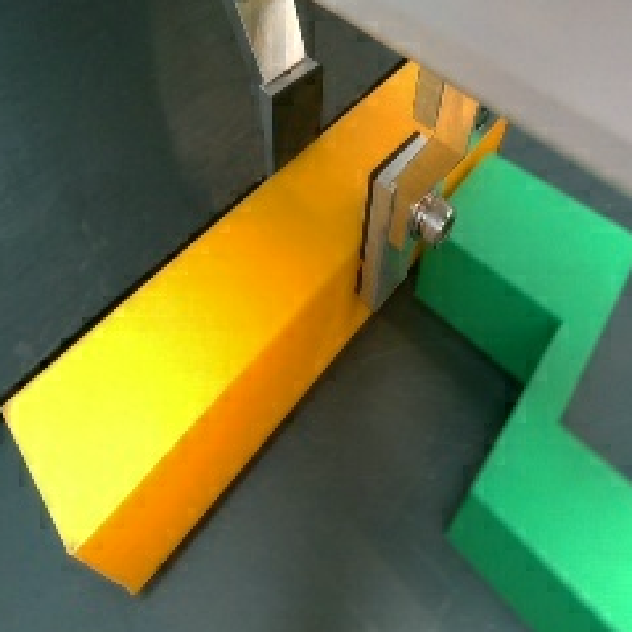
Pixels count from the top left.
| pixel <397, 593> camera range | 12.1 cm. |
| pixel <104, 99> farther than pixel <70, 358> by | 5.7 cm. |
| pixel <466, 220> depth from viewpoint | 15.2 cm. |
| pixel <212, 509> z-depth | 13.3 cm. |
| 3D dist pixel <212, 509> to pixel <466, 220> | 11.6 cm. |
